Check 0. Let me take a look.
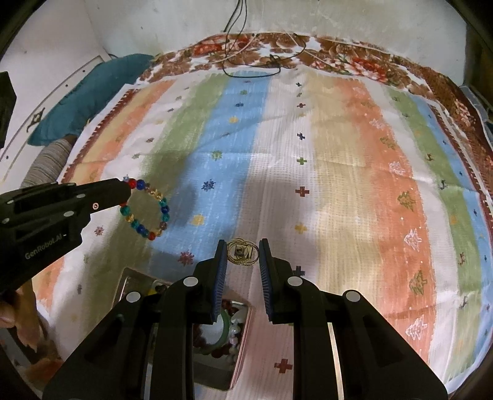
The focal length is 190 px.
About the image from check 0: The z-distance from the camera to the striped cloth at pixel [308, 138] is 312 mm.
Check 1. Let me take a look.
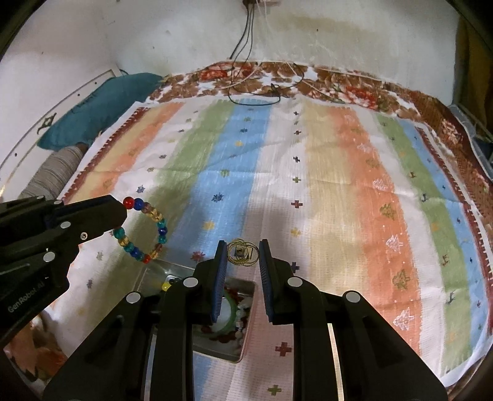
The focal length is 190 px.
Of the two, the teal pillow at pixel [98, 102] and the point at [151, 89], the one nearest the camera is the teal pillow at pixel [98, 102].
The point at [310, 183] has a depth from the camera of 343 mm.
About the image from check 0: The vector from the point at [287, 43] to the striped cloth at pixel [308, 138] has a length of 590 mm.
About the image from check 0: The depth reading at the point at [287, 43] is 559 mm.
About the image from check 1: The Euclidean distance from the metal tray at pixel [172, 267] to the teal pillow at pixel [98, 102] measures 853 mm.
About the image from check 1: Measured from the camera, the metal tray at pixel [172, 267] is 221 mm away.
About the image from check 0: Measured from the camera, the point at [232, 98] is 418 mm away.
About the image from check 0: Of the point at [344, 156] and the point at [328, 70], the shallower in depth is the point at [344, 156].
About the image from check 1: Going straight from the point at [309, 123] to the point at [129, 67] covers 1166 mm.
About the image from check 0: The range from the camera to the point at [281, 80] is 445 mm.
